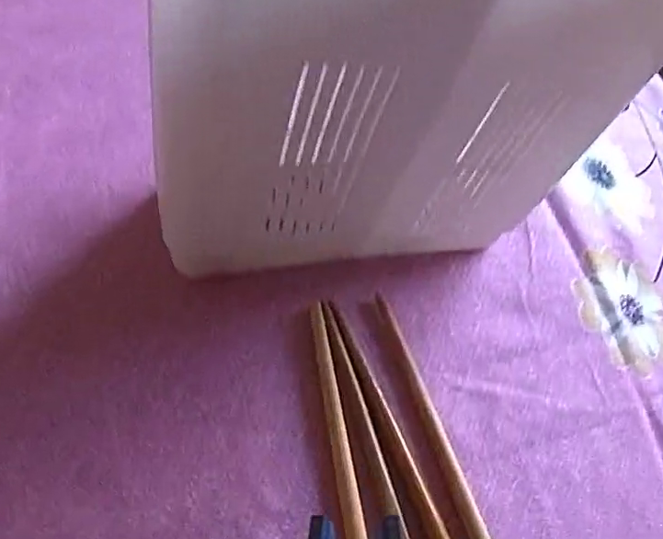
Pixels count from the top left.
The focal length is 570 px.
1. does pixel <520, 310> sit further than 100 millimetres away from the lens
yes
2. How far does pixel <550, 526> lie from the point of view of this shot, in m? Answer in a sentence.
Pixel <550, 526> appears at a camera distance of 0.176 metres.
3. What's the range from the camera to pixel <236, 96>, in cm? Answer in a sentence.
The distance between the lens and pixel <236, 96> is 12.5 centimetres.
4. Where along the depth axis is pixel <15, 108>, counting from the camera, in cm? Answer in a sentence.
The distance between the lens and pixel <15, 108> is 22.5 centimetres.
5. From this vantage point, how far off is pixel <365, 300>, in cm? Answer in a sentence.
Pixel <365, 300> has a depth from the camera of 20.8 centimetres.
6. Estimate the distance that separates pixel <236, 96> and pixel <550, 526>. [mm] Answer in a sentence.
The actual distance between pixel <236, 96> and pixel <550, 526> is close to 172 millimetres.
